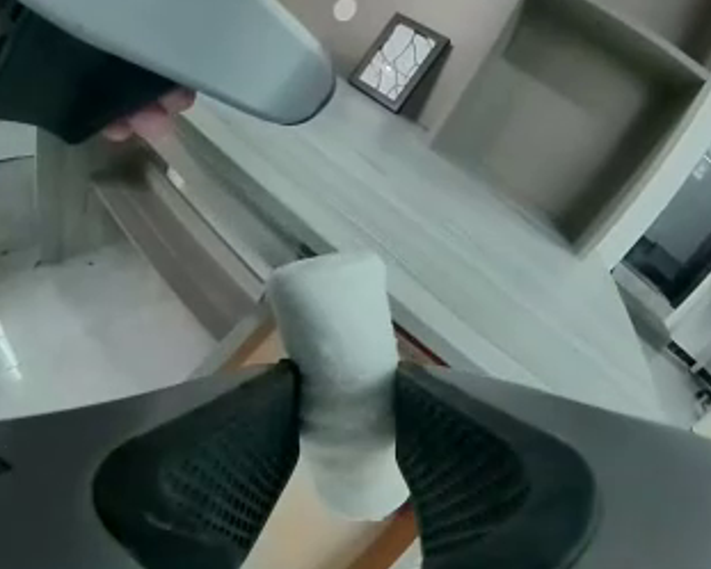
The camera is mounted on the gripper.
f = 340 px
camera depth of the point at [325, 270]: 0.104 m
the point at [325, 439] z distance from camera: 0.116 m
distance between the point at [170, 375] and the point at [403, 243]: 0.762 m
the point at [170, 375] distance from lens: 0.776 m
closer one (the point at [275, 71], the point at [577, 321]): the point at [275, 71]
estimated depth of the point at [444, 405]: 0.088 m
the point at [403, 243] distance from lens: 0.227 m
